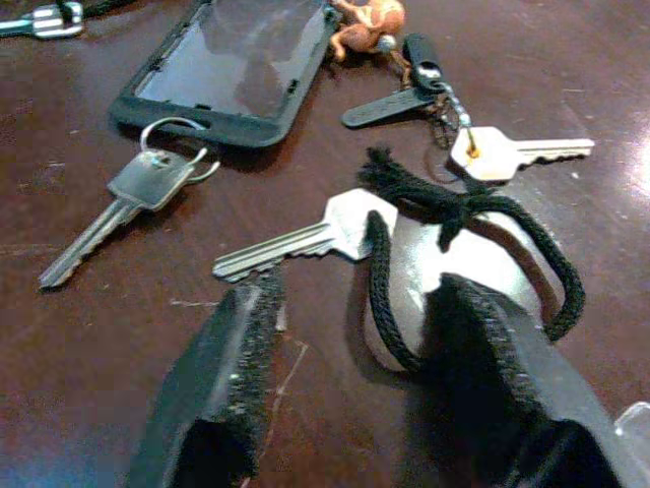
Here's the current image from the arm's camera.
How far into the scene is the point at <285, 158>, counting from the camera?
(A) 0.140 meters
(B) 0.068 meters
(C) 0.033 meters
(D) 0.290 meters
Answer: (A) 0.140 meters
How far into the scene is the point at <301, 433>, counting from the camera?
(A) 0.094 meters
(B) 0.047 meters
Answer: (A) 0.094 meters
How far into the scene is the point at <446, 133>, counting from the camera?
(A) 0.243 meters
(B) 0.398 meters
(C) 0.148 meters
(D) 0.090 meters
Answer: (C) 0.148 meters
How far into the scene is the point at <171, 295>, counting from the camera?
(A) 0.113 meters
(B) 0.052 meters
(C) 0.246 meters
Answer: (A) 0.113 meters
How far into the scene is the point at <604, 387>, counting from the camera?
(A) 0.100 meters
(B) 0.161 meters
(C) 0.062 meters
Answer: (A) 0.100 meters
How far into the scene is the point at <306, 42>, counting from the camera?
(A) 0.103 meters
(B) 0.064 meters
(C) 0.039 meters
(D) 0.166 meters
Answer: (D) 0.166 meters
